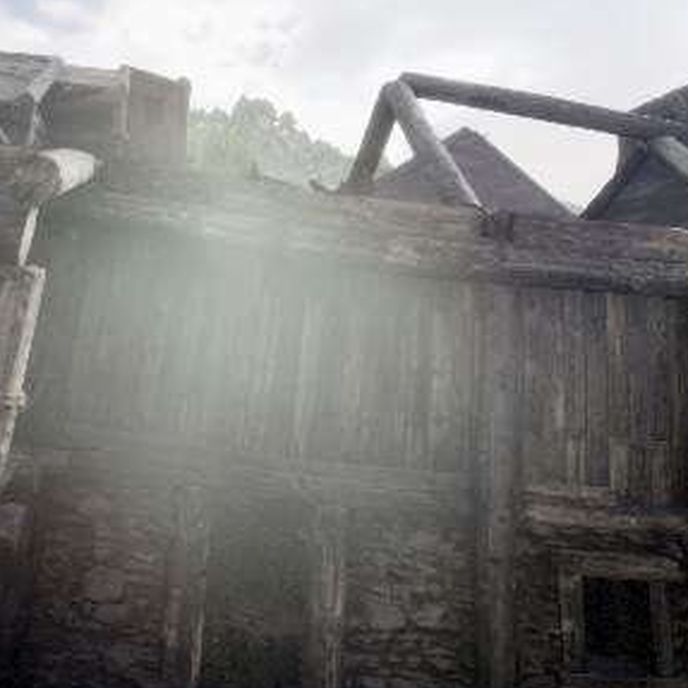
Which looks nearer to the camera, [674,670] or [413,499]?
[413,499]

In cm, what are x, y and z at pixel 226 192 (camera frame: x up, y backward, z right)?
(169, -835, -132)

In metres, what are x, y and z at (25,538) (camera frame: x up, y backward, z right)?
(-1.90, -7.82, -3.21)

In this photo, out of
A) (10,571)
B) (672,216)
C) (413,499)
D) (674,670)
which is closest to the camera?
(10,571)

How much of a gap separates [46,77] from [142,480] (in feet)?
59.0

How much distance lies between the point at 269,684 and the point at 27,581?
10.9 feet

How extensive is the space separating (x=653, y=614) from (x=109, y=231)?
692 centimetres

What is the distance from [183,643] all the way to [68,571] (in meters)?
1.33

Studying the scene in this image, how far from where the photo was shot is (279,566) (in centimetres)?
1324

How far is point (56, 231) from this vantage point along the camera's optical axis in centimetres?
783

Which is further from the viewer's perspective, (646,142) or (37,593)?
(646,142)

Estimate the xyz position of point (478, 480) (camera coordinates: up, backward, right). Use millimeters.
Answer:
(-1331, -8835, 1325)

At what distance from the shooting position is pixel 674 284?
9.34 metres

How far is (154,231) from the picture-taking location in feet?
26.5

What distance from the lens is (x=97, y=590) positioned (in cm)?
797

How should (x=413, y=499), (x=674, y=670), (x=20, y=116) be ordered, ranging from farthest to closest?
(x=20, y=116), (x=674, y=670), (x=413, y=499)

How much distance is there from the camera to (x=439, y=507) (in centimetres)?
875

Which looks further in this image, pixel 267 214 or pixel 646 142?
pixel 646 142

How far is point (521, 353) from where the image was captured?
29.6 feet

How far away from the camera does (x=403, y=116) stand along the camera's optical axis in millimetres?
12202

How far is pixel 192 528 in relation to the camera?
26.8 ft

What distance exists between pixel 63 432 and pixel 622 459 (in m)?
5.98

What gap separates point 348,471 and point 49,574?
126 inches
